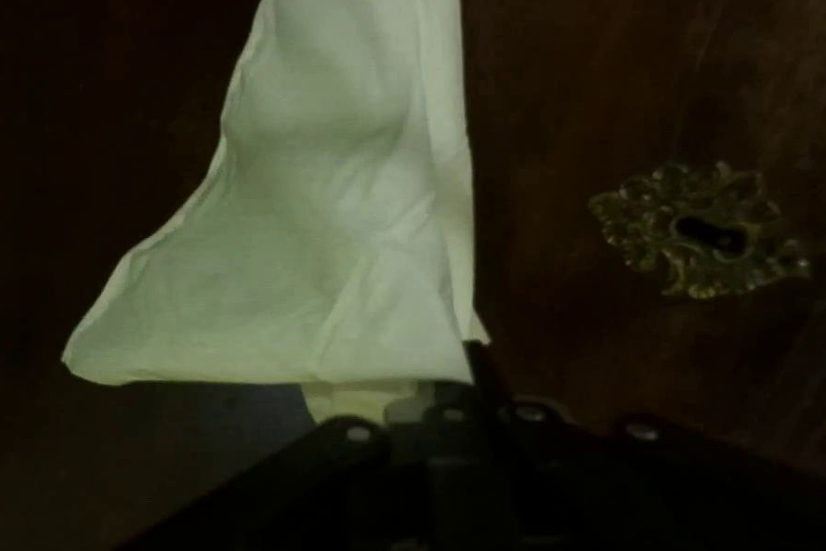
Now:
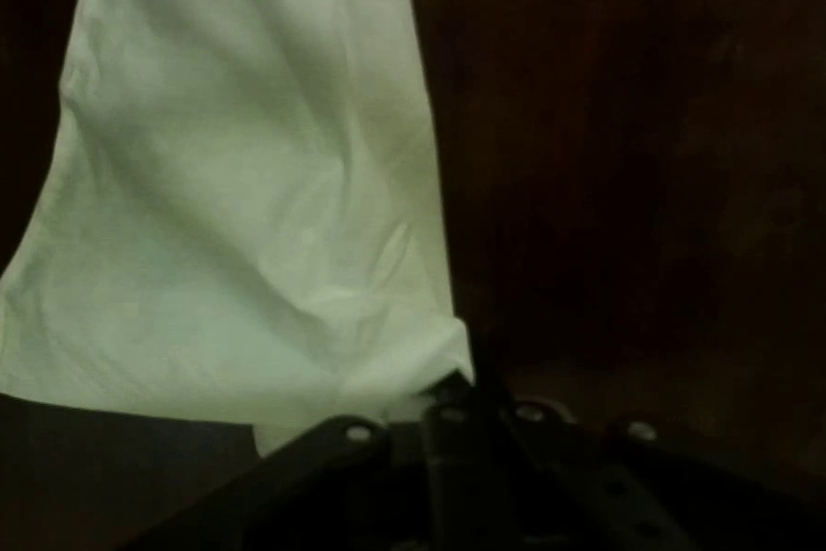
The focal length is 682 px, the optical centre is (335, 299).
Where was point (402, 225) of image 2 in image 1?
hidden
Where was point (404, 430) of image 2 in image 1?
on the gripper
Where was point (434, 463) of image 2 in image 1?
on the gripper
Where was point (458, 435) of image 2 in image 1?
on the gripper
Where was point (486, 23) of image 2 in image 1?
hidden
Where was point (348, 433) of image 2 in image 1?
on the gripper
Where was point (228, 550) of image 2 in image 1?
on the gripper
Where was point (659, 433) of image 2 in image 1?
on the gripper
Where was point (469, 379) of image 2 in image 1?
on the gripper
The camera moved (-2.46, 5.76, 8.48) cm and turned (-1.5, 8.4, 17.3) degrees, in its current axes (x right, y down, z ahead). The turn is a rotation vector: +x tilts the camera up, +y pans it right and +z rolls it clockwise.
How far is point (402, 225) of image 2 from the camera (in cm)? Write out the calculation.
In image 1: hidden, so can't triangulate
Estimated depth ~ 15.6 cm
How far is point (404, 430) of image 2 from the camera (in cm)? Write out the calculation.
In image 1: it moves with the camera, so can't triangulate
Estimated depth ~ 13.1 cm
